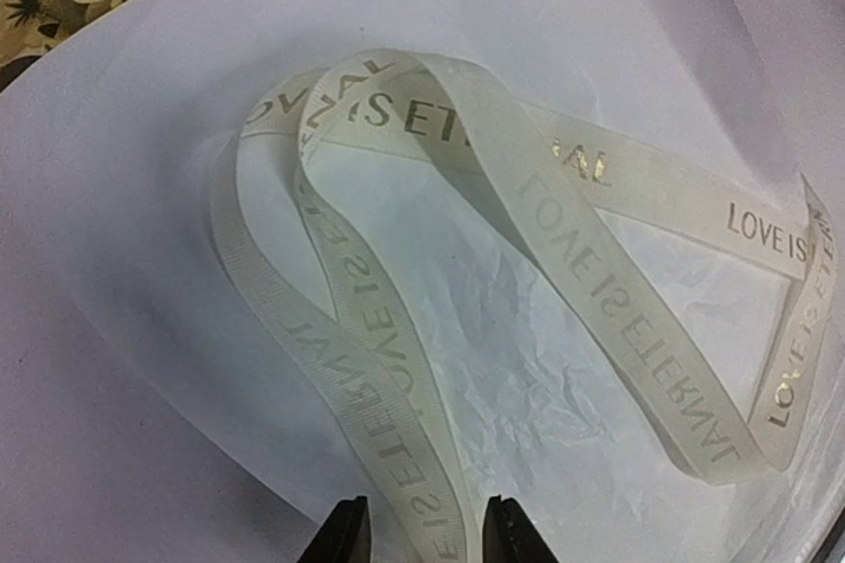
How far does the narrow cream-white fabric ribbon at (553,167) lie from the point of view of this shot?
a. 0.22 metres
b. 0.13 metres
b. 0.13 metres
What horizontal-and-vertical displacement aligns the gripper with the thin white wrapping paper at (594,56)?
a. left: 0.05 metres; up: 0.09 metres
b. right: 0.05 metres; down: 0.09 metres
c. right: 0.05 metres; up: 0.09 metres
d. left: 0.05 metres; down: 0.09 metres
c. right: 0.05 metres; up: 0.09 metres
How much up-down offset separates the narrow cream-white fabric ribbon at (553,167) from the TCP's approach line in the tool frame?
a. up: 0.06 metres
b. down: 0.06 metres
a. up: 0.06 metres
What is the depth gap between the gripper fingertips and the thin white wrapping paper at (594,56), along the approach direction only?
a. 0.13 metres
b. 0.08 metres
c. 0.22 metres
b. 0.08 metres
What's the left-right separation from the fingertips to the narrow cream-white fabric ribbon at (553,167)?
a. right: 0.03 metres
b. left: 0.03 metres
a. right: 0.03 metres
